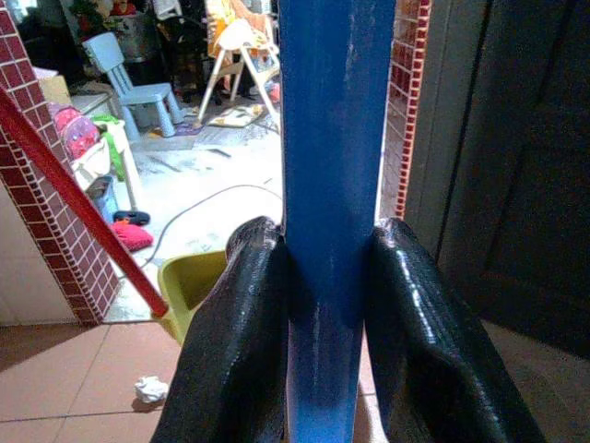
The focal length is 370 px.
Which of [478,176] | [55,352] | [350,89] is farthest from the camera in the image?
[55,352]

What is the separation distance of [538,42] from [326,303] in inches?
33.85

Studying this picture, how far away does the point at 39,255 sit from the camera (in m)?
1.008

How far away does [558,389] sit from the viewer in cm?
89.4

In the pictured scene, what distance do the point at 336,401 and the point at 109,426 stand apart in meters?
1.007

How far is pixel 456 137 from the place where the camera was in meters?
0.896

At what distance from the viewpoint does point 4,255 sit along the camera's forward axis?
101.1cm

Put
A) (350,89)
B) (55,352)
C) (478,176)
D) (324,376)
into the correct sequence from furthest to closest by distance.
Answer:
1. (55,352)
2. (478,176)
3. (324,376)
4. (350,89)

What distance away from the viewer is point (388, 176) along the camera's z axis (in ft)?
3.465

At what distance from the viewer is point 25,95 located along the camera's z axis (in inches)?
35.35

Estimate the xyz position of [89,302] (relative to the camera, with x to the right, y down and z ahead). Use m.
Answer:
(-0.611, 0.252, 1.104)

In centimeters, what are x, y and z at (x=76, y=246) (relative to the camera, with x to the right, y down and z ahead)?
(-62.2, 8.5, 105.8)

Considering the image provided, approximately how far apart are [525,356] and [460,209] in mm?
418

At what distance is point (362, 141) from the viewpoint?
0.072 meters

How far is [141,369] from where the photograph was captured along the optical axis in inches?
39.60

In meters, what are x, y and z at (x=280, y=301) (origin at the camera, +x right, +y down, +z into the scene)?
(-0.003, 0.016, 0.071)

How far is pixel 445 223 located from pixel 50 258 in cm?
107.2

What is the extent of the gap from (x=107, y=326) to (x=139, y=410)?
0.332 m

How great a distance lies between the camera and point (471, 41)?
0.779 metres

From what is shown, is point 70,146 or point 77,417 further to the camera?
point 70,146

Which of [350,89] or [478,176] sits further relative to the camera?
[478,176]

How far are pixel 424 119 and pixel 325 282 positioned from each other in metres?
0.880

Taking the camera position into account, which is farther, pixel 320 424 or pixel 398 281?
pixel 320 424
